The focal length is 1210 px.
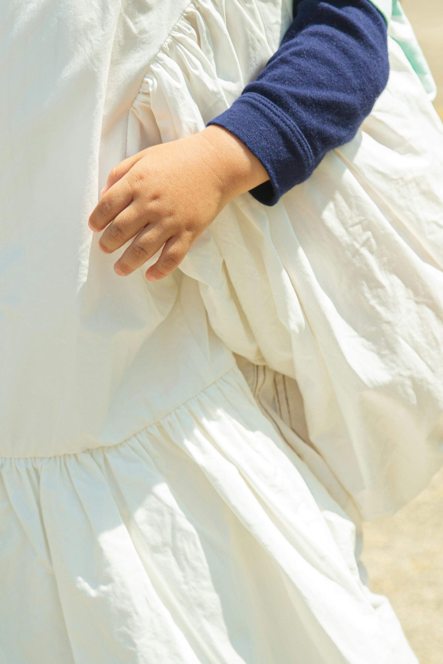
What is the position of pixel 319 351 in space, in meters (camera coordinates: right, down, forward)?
(0.09, 0.02, 1.14)

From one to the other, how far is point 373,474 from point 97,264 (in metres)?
0.38

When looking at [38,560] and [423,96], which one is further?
[423,96]

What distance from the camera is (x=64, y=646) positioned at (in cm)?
103

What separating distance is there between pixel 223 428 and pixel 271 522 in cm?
10

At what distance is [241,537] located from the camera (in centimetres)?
107

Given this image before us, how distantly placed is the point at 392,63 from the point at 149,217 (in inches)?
16.4

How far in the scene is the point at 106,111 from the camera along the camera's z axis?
40.4 inches

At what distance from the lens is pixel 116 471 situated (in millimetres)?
1050

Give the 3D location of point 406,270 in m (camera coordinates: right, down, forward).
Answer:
(0.18, -0.06, 1.19)

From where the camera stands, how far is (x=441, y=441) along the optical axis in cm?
129

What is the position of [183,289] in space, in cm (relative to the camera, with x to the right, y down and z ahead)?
(-4, -4, 112)

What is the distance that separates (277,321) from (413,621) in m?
1.97

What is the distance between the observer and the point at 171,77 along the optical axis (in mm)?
1059

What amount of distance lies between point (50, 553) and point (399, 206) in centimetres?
48

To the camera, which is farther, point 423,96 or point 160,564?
point 423,96

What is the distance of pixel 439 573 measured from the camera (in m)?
3.10

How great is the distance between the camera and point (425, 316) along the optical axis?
3.97 feet

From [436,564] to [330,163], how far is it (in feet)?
7.11

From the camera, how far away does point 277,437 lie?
1159mm

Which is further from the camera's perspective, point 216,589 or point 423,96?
point 423,96
